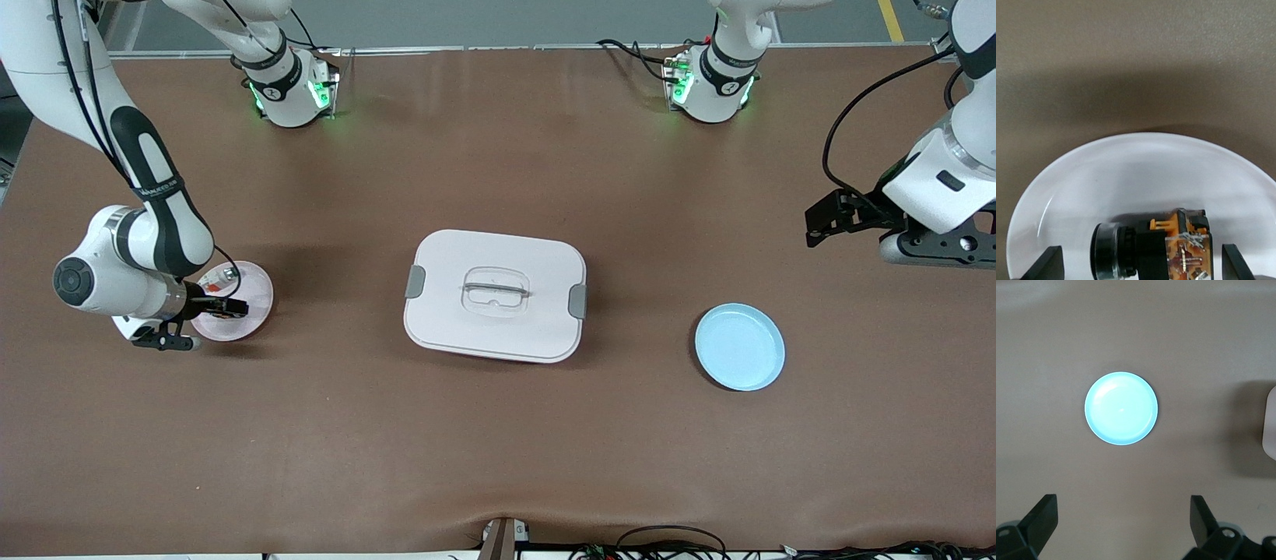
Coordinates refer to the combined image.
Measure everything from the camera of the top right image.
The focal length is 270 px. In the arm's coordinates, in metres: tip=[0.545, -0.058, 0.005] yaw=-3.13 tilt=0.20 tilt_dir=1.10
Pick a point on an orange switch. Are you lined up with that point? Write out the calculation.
Orange switch: at (1152, 255)
Going straight down, the gripper lands at: (1142, 249)
Error right in the picture ≈ 0.009 m
Error up in the picture ≈ 0.010 m (measured in the arm's xy plane; from this camera angle, the point appears below the landing spot)
Picture right, in the arm's axes = (cos(yaw), sin(yaw)) = (cos(-3.13), sin(-3.13)) = (-1.000, -0.012)
Picture up, in the arm's axes = (-sin(yaw), cos(yaw)) = (0.012, -1.000)
Move = error right * picture right + error up * picture up = 0.009 * (-1.000, -0.012) + 0.010 * (0.012, -1.000) = (-0.009, -0.010) m
Target = tip + move = (0.545, -0.058) + (-0.009, -0.010) = (0.536, -0.068) m
Distance to move = sqrt((-0.009)^2 + (-0.010)^2) = 0.013 m
Lined up (within 0.02 m)? 0.013 < 0.02, so yes
